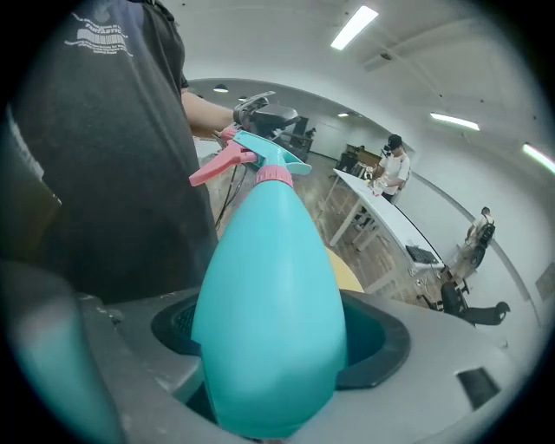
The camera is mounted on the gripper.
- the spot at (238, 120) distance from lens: 8.2 inches
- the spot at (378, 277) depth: 59.0 inches
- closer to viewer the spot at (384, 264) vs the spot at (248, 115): The spot at (248, 115)
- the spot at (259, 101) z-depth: 7.6 inches
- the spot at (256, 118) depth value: 7.6 inches
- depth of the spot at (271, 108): 6.8 inches
